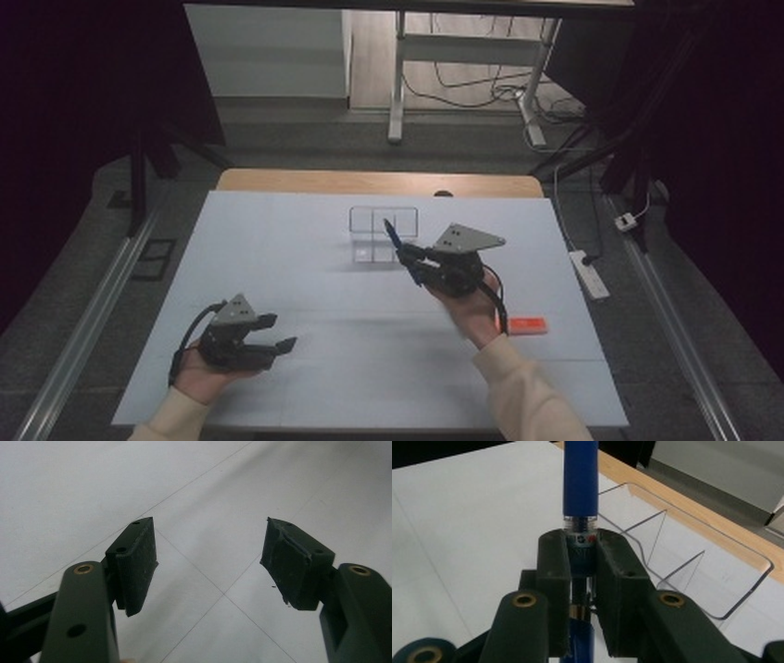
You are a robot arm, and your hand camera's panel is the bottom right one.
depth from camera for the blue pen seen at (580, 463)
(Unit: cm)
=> About 9.3 cm.
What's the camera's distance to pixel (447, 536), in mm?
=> I'd say 330 mm.
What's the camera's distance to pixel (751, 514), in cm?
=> The camera is 161.9 cm from pixel (751, 514).
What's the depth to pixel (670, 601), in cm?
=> It's 7.5 cm away.
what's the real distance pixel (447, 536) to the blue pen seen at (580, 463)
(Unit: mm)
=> The distance is about 288 mm.
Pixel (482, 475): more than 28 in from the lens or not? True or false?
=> False
